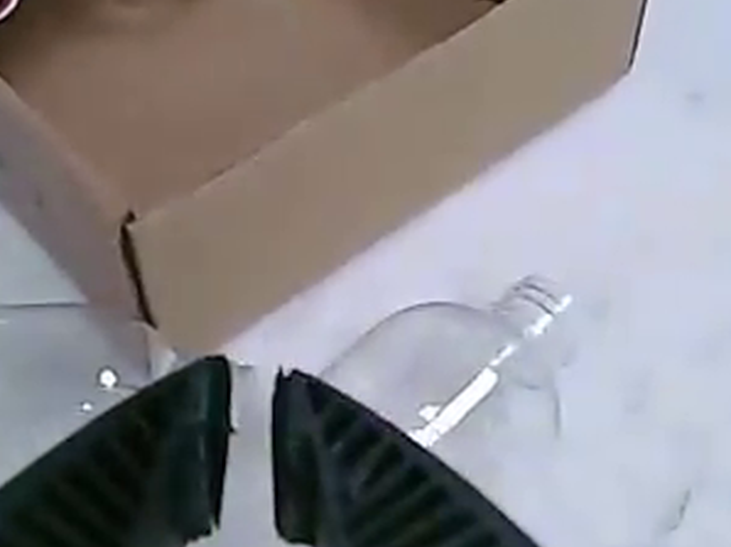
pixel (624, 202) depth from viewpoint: 277 mm
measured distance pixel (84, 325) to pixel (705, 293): 144 mm
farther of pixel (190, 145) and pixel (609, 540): pixel (190, 145)
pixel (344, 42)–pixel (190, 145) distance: 59 mm
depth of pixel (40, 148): 224 mm
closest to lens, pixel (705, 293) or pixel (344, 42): pixel (705, 293)
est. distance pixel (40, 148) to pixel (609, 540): 138 mm
